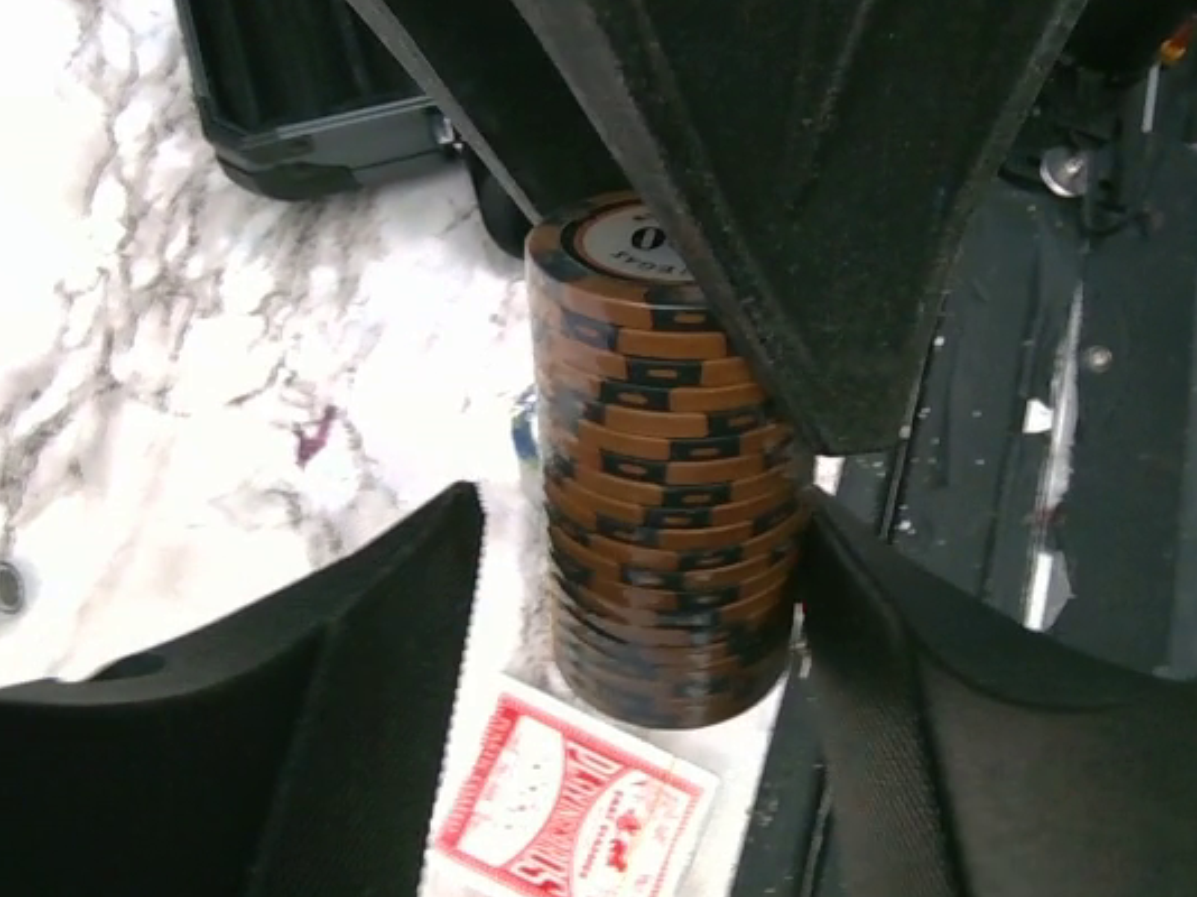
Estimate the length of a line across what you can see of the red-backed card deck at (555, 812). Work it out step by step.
Real span: about 8.0 cm
Edges: (469, 774), (682, 870)
Span in pixels = sqrt((682 - 469)^2 + (870 - 774)^2) = 234 px
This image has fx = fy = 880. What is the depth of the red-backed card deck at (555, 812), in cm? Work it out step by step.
Depth = focal length * real span / span in pixels = 880 * 8.0 / 234 = 30.1 cm
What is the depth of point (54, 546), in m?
0.33
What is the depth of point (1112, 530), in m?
0.38
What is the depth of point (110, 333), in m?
0.36
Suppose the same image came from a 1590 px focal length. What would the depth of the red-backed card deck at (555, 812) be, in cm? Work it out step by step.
Depth = focal length * real span / span in pixels = 1590 * 8.0 / 234 = 54.4 cm
